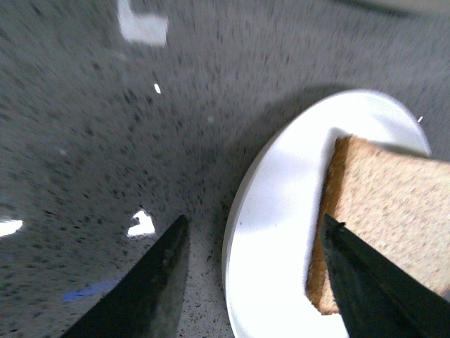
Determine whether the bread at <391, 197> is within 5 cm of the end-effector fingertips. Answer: No
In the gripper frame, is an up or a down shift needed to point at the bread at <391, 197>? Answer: Down
